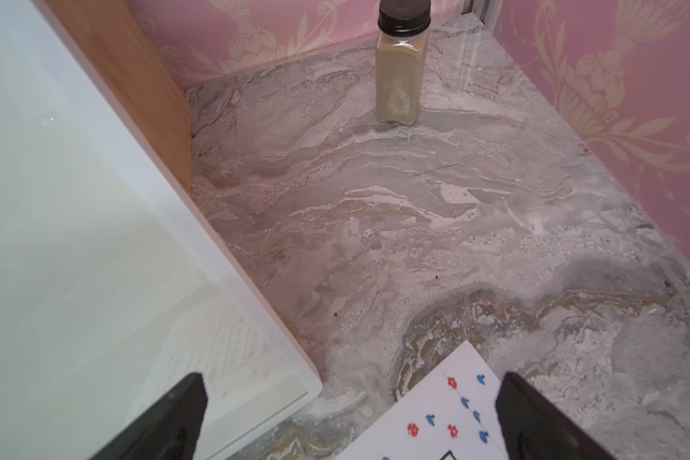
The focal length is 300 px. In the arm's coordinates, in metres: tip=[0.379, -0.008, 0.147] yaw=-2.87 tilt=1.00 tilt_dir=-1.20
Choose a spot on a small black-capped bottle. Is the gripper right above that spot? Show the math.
Small black-capped bottle: at (401, 58)
Going straight down, the gripper lands at: (376, 400)
Offset right in the picture ≈ 0.036 m
Offset up in the picture ≈ 0.243 m
Picture right, in the arm's axes = (cos(yaw), sin(yaw)) = (cos(-2.87), sin(-2.87)) = (-0.963, -0.268)
Picture up, in the arm's axes = (-sin(yaw), cos(yaw)) = (0.268, -0.963)
Move = offset right × picture right + offset up × picture up = 0.036 × (-0.963, -0.268) + 0.243 × (0.268, -0.963) = (0.030, -0.244) m
Goal = tip + move = (0.379, -0.008) + (0.030, -0.244) = (0.409, -0.252) m
Distance to move = √(0.030² + (-0.244)²) = 0.246 m
Lined up (within 0.02 m)? 0.246 ≥ 0.02, so no
